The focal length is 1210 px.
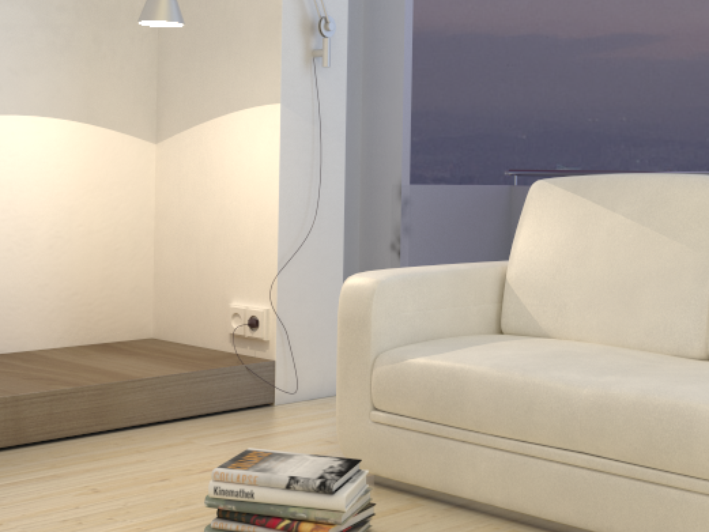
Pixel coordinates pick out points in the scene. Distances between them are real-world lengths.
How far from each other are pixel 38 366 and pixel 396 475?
4.76ft

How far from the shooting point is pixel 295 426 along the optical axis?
159 inches

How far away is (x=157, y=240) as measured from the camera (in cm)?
479

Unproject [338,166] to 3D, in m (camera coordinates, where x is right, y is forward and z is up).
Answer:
(-0.06, 4.54, 0.37)

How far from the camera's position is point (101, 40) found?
454 cm

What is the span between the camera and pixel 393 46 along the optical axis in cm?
726

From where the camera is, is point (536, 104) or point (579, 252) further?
point (536, 104)

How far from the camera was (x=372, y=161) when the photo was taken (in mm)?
7416

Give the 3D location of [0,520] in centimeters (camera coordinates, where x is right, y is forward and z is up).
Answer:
(-84, 287, -61)

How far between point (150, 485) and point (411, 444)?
704 millimetres

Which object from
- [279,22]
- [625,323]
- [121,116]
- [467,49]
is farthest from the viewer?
[467,49]

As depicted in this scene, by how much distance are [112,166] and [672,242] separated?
2217 mm

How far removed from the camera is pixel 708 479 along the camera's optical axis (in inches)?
106

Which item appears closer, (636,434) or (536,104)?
(636,434)

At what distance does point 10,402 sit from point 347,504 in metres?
1.28

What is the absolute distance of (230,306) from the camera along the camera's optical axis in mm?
4474

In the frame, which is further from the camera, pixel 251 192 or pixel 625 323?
pixel 251 192

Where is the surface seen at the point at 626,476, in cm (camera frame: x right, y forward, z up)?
(61, 282, -47)

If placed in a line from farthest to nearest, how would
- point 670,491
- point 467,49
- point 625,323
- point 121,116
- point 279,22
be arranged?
point 467,49 → point 121,116 → point 279,22 → point 625,323 → point 670,491

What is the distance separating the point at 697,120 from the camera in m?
10.5

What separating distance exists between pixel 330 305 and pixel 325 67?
0.89m

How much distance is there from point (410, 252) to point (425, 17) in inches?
150

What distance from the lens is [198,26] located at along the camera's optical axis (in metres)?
4.58
